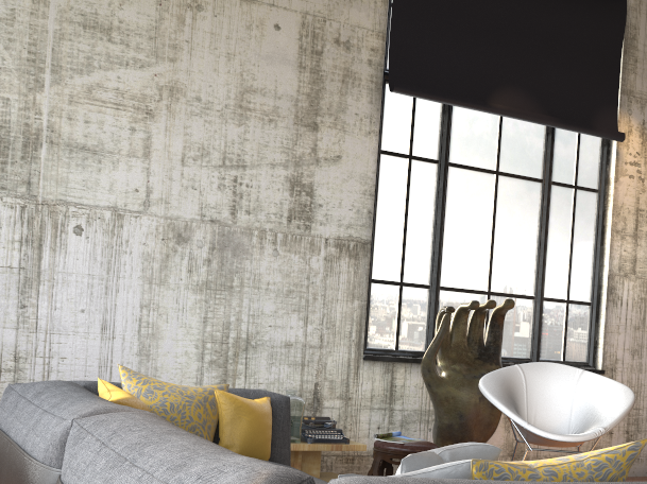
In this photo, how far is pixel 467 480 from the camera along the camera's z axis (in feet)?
6.23

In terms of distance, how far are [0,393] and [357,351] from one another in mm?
2663

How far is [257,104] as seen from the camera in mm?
7010

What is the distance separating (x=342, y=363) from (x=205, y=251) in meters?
1.40

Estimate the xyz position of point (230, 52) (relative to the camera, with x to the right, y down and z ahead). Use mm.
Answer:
(-673, -1361, 6934)

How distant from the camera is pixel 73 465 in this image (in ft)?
8.25

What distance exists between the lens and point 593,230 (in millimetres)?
8630

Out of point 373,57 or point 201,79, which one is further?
point 373,57

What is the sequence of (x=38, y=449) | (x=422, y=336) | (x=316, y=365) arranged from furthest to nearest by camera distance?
(x=422, y=336), (x=316, y=365), (x=38, y=449)

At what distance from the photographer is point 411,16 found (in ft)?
25.2

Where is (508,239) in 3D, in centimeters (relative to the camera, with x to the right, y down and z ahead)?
(160, -2, 816)

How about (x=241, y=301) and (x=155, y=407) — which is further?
(x=241, y=301)

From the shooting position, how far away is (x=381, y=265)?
7.56 m

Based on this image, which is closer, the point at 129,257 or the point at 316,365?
the point at 129,257

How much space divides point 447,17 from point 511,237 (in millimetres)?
1919

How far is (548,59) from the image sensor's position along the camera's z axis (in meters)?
8.30

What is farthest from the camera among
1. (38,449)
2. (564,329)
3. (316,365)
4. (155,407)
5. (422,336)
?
(564,329)

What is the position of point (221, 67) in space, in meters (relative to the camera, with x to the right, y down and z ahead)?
(-0.73, -1.25, 6.89)

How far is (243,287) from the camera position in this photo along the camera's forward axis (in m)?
6.88

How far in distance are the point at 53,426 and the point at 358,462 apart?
4586 mm

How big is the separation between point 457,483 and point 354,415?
5.47 metres

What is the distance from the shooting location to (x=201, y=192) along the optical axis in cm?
677

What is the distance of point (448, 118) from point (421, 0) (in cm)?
96
